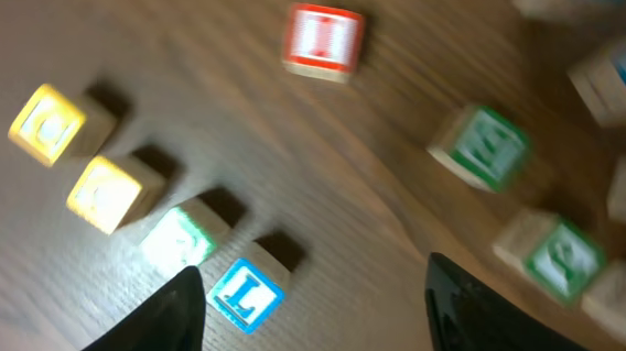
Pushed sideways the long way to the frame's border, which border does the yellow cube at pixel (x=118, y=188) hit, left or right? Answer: right
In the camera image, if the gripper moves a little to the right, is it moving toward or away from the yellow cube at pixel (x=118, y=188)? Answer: away from
